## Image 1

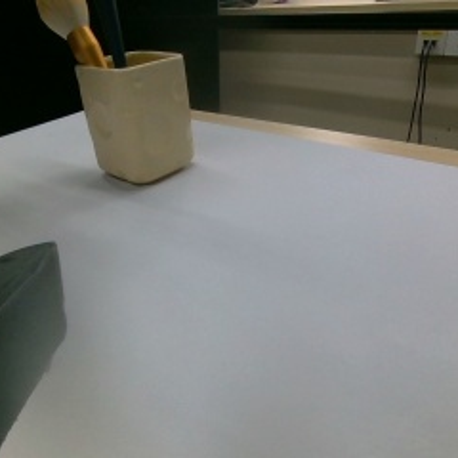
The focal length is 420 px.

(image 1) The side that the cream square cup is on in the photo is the left.
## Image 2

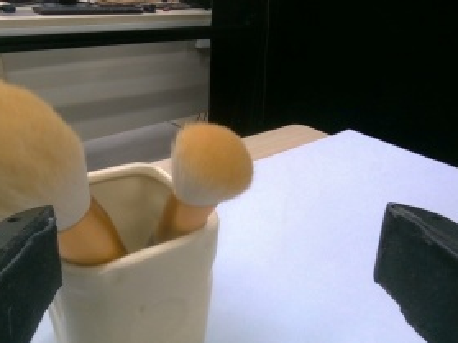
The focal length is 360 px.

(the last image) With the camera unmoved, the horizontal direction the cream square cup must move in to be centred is right.
